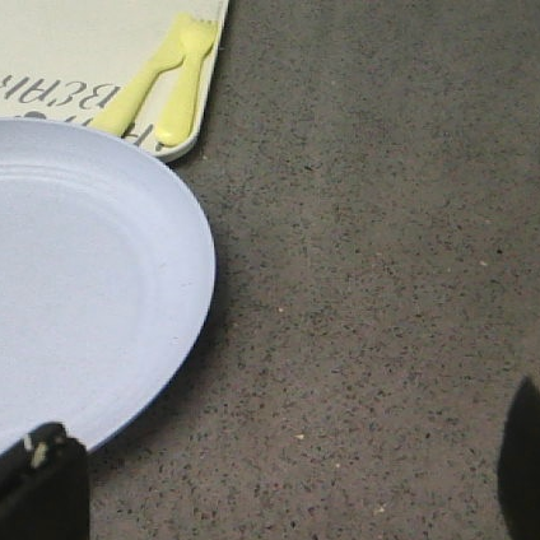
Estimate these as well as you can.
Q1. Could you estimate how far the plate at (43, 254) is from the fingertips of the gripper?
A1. 261 millimetres

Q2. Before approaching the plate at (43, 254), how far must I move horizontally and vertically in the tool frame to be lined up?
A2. left by 129 millimetres; down by 29 millimetres

